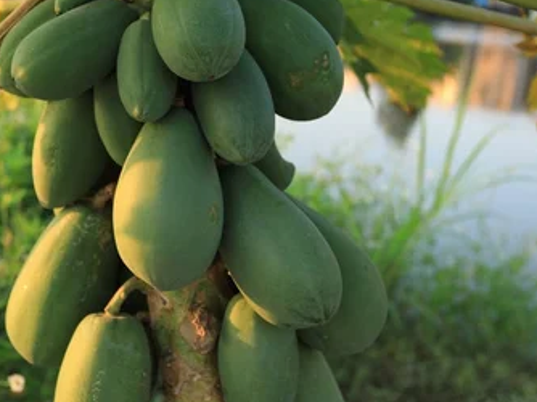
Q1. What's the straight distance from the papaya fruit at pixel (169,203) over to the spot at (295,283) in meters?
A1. ~0.15 meters

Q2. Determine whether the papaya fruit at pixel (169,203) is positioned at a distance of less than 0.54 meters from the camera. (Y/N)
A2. N

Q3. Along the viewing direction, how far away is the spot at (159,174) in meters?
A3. ~1.23 meters

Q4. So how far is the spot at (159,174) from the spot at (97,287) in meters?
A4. ~0.21 meters

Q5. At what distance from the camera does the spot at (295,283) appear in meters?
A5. ~1.25 meters

